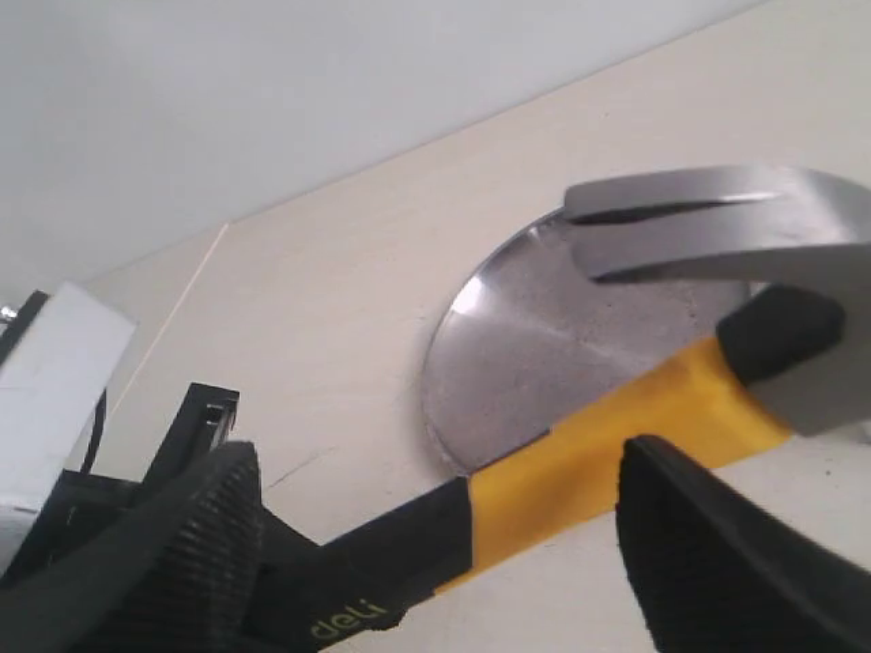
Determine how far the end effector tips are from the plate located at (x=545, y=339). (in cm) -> Approximately 27.7 cm.
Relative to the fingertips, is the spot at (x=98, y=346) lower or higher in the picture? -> Higher.
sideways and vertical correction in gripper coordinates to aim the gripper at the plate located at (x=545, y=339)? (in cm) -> 6.6 cm right; 8.3 cm down.
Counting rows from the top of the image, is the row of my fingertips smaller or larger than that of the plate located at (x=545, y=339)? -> Larger.
